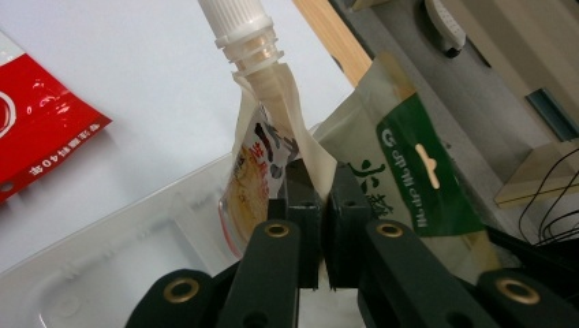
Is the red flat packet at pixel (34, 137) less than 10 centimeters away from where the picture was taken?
No
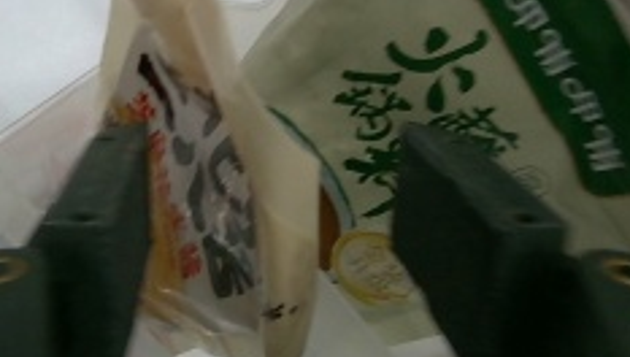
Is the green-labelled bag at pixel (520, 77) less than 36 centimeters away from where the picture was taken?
Yes
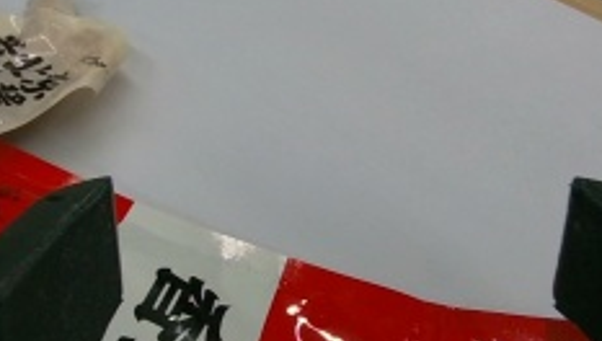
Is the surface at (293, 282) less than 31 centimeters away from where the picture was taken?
Yes
